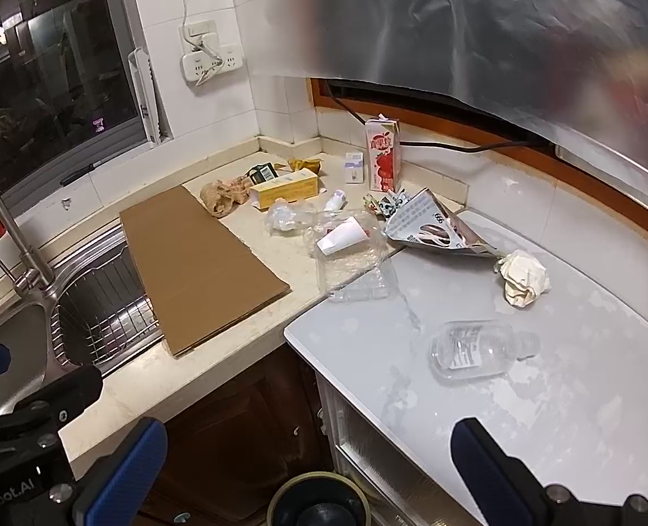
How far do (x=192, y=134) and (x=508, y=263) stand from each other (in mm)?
735

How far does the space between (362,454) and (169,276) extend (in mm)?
427

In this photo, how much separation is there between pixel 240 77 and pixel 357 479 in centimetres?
99.3

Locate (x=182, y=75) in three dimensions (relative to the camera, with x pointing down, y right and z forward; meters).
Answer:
(-0.455, -0.316, 0.669)

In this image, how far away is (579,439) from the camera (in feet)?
0.78

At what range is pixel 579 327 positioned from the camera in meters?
0.35

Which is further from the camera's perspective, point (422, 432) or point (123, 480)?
point (422, 432)

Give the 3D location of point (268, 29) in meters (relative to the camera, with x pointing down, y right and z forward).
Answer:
(-0.465, -0.098, 0.553)

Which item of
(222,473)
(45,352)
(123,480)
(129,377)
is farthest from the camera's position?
(45,352)

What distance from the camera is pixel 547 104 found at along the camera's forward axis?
33.4 centimetres

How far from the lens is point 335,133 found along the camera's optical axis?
2.508 ft

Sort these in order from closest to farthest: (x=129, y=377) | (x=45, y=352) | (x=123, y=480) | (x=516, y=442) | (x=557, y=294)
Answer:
(x=123, y=480) < (x=516, y=442) < (x=129, y=377) < (x=557, y=294) < (x=45, y=352)

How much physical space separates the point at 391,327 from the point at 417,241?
14.9 centimetres

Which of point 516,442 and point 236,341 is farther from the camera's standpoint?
point 236,341

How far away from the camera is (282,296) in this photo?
426mm

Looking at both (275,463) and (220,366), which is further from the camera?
(275,463)

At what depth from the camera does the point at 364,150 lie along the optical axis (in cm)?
72.0

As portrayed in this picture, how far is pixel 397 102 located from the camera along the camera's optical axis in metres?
0.60

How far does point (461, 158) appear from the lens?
1.752 ft

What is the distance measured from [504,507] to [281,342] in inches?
14.16

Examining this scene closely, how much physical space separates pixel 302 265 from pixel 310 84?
50.0 centimetres

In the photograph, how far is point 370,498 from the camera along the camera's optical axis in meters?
0.64

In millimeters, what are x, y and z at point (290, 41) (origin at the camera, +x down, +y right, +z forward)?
(-423, -56, 549)
